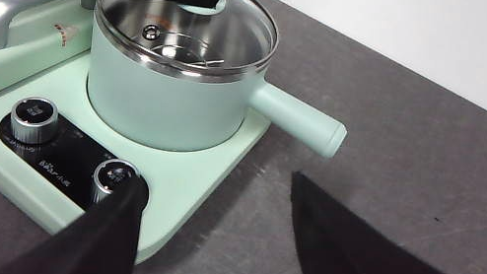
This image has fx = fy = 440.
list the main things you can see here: pot with handle, appliance base, two knobs, grey surface, gripper fingers
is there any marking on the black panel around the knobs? yes, there's some small light-colored writing on it, but it's too blurry to read.
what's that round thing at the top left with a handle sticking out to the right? it's a pale green cooking pot with a shiny metal inside.
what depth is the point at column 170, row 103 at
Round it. It's 34 centimeters away.
